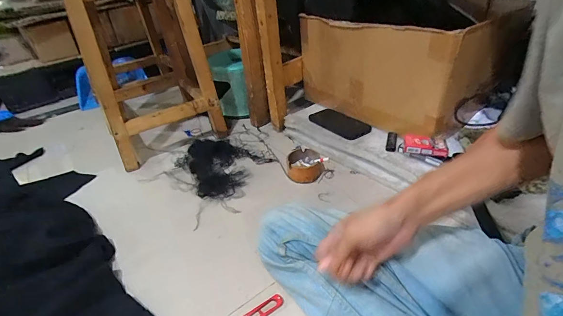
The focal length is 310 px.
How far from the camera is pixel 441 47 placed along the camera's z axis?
0.62 m

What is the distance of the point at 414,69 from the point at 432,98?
75mm

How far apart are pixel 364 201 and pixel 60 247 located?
2.010 feet

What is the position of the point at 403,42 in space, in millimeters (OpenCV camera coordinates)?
(258, -244, 669)

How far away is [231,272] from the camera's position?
57.7 centimetres

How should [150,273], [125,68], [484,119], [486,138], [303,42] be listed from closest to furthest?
[486,138], [150,273], [484,119], [303,42], [125,68]

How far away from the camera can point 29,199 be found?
2.439ft

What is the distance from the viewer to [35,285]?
1.766ft

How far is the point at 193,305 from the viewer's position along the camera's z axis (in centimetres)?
52.8

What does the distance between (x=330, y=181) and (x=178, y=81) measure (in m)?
0.72

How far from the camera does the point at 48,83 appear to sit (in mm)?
1347

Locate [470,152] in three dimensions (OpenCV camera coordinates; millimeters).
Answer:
(238, -7, 402)

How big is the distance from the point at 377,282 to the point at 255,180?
1.347 ft

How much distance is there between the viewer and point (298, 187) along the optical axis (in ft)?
2.46

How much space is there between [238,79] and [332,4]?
1.197 ft

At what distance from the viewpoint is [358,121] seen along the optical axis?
82.5 cm

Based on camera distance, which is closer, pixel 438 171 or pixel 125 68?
pixel 438 171

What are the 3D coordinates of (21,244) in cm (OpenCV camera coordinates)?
(-51.4, 17.0, 61.2)

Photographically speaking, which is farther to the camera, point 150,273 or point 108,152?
point 108,152

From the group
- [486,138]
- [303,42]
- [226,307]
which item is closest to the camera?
[486,138]

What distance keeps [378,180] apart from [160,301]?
0.50 metres

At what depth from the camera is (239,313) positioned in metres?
0.51
